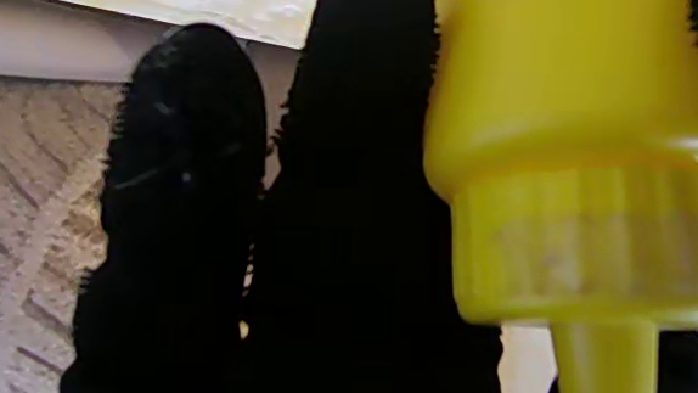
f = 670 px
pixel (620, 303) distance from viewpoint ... 7.2 centimetres
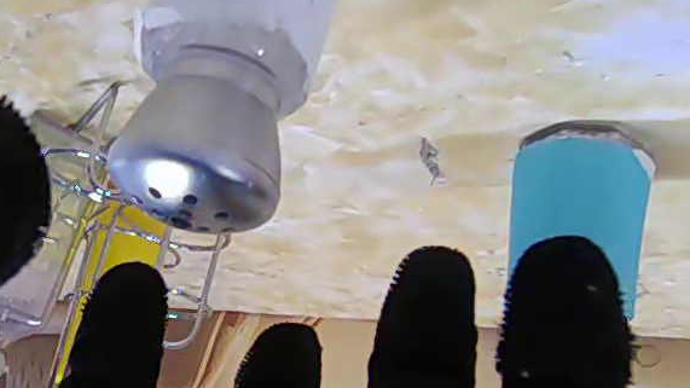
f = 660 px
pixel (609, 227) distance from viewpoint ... 23.8 centimetres
